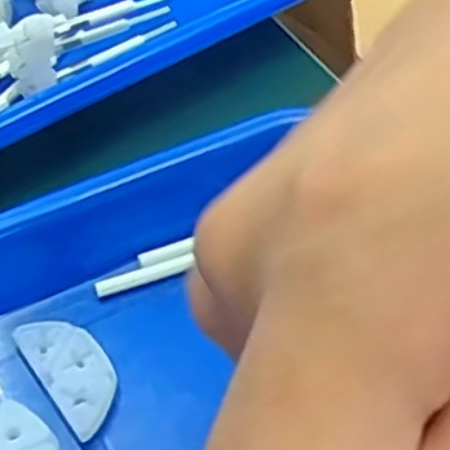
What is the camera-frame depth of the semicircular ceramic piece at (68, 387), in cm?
24.7
